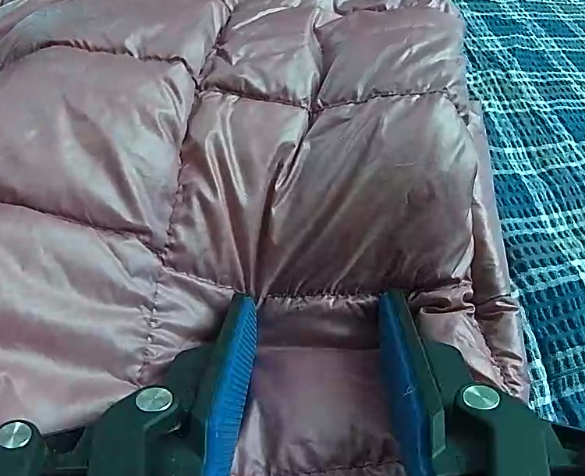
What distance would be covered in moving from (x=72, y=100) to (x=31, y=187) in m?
0.027

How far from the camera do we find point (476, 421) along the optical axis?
0.230 feet

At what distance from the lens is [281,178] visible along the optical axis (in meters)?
0.120

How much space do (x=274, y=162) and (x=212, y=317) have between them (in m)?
0.042

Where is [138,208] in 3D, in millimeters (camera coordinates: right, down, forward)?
(-38, -7, 115)

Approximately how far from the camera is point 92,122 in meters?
0.117

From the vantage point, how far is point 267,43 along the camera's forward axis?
13.9cm

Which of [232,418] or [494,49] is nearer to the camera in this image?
[232,418]

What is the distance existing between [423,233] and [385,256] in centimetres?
1.1

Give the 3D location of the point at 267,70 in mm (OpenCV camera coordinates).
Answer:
(-7, -48, 133)

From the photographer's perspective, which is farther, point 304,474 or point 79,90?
point 79,90

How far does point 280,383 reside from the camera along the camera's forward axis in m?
0.110

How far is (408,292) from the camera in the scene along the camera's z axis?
0.114 m

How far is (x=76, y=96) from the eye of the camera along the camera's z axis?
4.70 inches

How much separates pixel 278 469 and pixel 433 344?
0.141 feet

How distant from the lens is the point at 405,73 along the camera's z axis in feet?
0.427

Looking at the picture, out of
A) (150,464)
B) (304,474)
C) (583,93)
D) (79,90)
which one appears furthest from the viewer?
(583,93)
